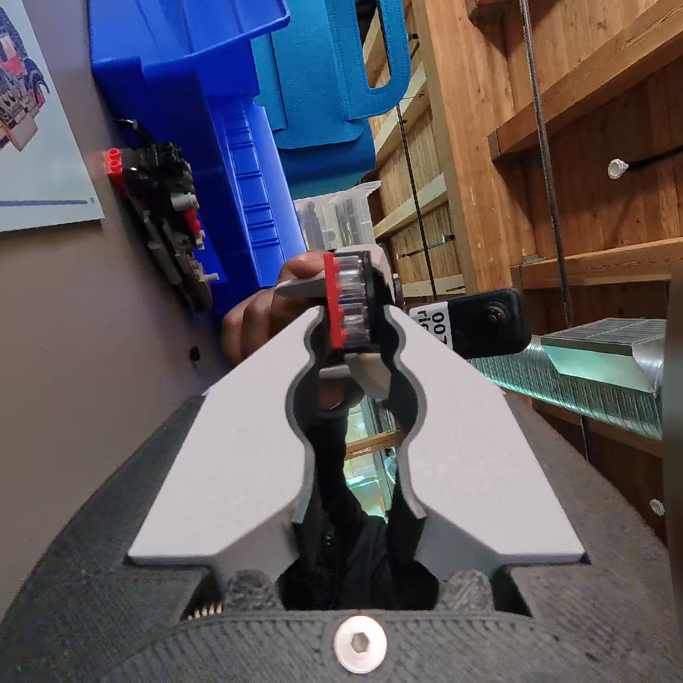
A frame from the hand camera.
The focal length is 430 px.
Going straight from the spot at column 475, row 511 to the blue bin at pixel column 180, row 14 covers 0.28 metres.
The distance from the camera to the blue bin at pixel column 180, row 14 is 0.23 metres.
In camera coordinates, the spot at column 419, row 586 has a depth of 0.33 metres.
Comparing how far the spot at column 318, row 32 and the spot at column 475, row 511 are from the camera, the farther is the spot at column 318, row 32.
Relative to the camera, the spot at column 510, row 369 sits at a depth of 3.22 metres.
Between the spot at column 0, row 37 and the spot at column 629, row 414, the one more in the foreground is the spot at column 0, row 37.
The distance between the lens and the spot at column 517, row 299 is 0.28 metres.
